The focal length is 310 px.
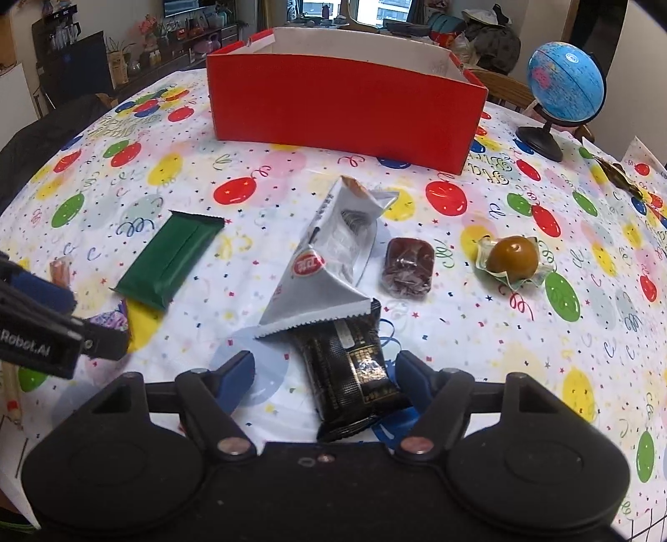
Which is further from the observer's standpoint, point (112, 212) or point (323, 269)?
point (112, 212)

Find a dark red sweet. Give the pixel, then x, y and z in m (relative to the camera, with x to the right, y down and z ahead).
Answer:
[409,267], at (0.051, -0.011, 0.189)

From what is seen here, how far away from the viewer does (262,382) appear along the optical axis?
0.16 m

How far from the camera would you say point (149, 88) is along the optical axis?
0.46 meters

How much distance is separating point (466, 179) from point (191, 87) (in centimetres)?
48.7

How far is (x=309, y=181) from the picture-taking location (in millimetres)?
272

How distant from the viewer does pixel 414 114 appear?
0.25 meters

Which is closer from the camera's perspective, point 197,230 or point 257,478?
point 257,478

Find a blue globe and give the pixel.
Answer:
(564, 79)

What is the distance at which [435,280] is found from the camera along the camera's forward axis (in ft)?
0.70

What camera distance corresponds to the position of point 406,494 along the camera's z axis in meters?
0.04

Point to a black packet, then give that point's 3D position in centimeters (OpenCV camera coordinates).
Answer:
(354, 370), at (1.3, 4.2, 14.6)

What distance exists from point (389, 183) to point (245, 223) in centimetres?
13.8

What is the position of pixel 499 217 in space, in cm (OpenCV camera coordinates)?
(16.6, -6.5, 26.3)

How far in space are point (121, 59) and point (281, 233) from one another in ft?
8.81

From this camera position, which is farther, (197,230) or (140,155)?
(140,155)

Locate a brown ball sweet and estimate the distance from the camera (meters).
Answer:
(512,259), 0.201 meters

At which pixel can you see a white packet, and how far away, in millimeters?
[329,259], 162 millimeters

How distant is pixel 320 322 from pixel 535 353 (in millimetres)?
154

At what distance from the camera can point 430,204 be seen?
0.26 meters

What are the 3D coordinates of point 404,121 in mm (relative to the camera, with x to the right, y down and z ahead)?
(74, -156, 262)

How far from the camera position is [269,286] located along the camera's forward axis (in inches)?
7.95
